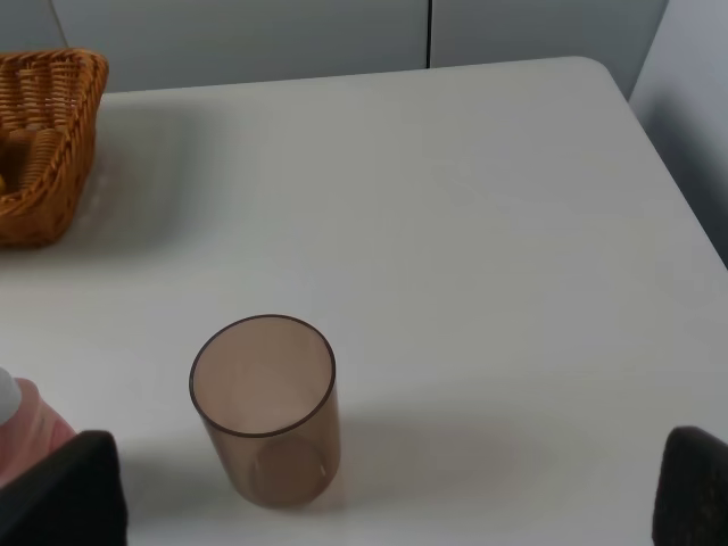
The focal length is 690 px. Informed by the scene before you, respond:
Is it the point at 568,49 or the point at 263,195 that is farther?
the point at 568,49

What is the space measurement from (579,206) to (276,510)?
0.311 meters

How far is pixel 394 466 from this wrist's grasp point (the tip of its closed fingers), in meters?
0.279

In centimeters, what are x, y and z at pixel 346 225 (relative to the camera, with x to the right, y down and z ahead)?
(-1.5, -3.6, 51.0)

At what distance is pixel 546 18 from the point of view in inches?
26.27

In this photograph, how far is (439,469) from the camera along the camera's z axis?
38.7 cm

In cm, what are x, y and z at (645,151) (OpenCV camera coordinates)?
(22.4, -9.9, 56.3)

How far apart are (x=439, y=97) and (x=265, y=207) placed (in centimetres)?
19.5

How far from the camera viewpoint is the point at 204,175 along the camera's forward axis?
1.794 feet

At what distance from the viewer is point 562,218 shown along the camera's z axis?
0.513 meters

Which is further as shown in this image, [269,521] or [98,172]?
[98,172]

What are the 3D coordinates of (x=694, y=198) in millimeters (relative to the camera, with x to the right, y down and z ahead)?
(298, -69, 636)

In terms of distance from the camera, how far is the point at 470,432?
1.313ft

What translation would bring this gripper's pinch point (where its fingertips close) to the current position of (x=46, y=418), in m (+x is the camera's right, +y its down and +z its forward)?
(-0.149, 0.036, 0.199)

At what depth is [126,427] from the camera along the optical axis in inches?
16.06

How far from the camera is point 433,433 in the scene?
400mm

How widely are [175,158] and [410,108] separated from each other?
202mm

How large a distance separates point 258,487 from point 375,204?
0.250 m

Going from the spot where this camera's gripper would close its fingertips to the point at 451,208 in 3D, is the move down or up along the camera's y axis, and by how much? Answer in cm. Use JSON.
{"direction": "up", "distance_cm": 7.9}

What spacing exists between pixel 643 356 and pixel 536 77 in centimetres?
30.0

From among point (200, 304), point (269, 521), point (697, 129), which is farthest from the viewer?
point (697, 129)

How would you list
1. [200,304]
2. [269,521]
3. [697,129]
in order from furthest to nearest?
[697,129] → [200,304] → [269,521]

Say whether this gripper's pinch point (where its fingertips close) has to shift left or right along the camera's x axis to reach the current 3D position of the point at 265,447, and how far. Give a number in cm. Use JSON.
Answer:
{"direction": "left", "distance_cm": 4.6}

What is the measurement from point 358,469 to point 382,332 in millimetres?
94

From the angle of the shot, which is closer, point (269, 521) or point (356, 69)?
point (269, 521)

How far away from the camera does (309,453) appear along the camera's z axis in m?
0.320

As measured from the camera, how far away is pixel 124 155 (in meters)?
0.561
